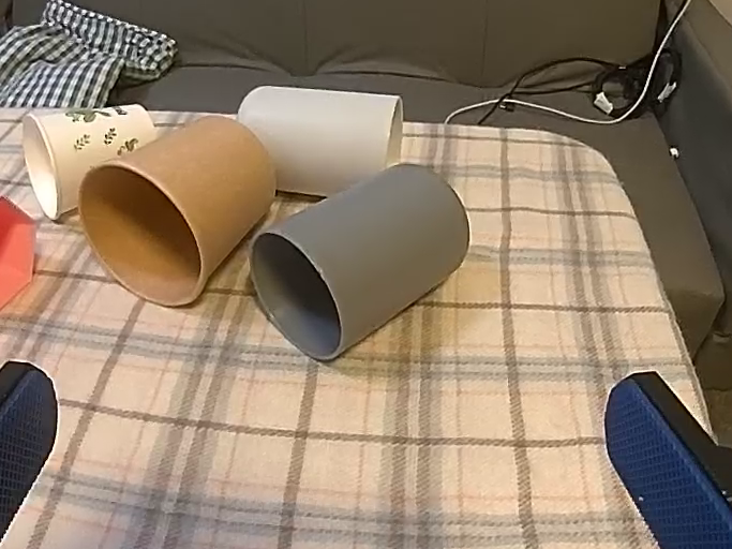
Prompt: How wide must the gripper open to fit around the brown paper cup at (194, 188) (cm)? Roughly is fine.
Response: 7 centimetres.

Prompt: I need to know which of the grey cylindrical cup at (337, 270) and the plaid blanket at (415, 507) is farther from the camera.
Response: The grey cylindrical cup.

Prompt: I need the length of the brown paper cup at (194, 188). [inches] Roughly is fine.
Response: 5 inches.

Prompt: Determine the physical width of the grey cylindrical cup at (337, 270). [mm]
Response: 66 millimetres.

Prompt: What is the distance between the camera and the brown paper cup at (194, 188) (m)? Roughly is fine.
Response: 0.33 metres.

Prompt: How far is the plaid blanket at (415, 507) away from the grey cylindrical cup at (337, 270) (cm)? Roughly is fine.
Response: 11 centimetres.

